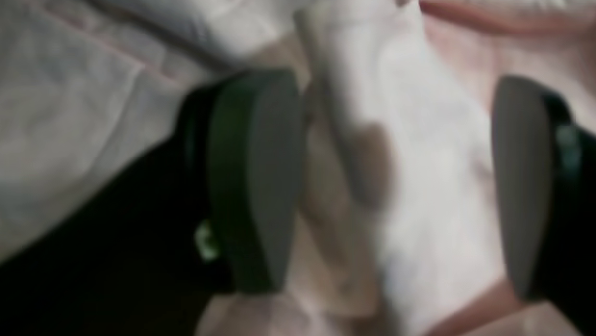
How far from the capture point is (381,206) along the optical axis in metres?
0.160

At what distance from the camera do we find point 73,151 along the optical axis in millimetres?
260

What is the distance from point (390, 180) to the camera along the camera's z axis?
0.158 m

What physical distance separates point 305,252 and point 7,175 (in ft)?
0.525

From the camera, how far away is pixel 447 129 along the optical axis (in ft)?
0.534

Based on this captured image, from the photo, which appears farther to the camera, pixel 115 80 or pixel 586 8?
pixel 115 80

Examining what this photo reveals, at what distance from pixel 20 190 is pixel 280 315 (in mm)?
146

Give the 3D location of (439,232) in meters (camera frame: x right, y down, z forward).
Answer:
(0.045, 0.020, 0.162)

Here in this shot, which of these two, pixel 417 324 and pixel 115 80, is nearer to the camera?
pixel 417 324

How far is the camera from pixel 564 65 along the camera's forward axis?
17.1 cm

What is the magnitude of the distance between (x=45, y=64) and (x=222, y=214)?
0.724 ft

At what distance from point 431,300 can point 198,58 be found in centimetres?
14.5

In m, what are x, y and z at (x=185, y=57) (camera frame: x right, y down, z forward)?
(-0.048, -0.049, 0.242)

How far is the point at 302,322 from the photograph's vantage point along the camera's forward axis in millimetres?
196

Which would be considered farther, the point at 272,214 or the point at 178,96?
the point at 178,96

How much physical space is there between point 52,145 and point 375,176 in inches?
6.76

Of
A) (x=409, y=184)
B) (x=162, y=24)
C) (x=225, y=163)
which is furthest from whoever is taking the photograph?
(x=162, y=24)

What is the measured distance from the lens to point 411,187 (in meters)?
0.159

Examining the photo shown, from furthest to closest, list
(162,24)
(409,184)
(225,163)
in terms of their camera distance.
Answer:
1. (162,24)
2. (409,184)
3. (225,163)

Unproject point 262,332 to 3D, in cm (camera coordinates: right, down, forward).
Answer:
(-1.2, 6.0, 20.3)

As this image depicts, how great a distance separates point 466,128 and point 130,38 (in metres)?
0.163

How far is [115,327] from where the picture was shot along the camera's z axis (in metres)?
0.074

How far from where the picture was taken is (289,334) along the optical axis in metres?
0.198
